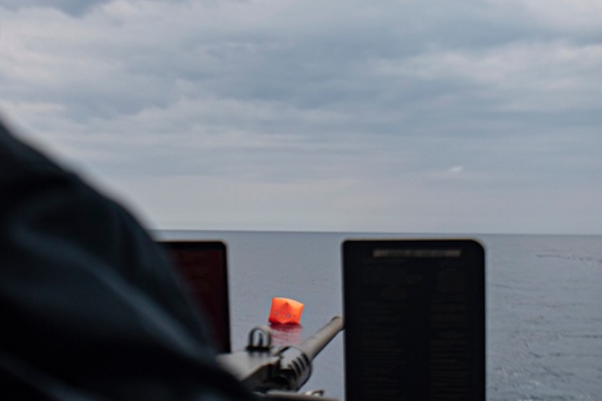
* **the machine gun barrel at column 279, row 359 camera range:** 2703 millimeters
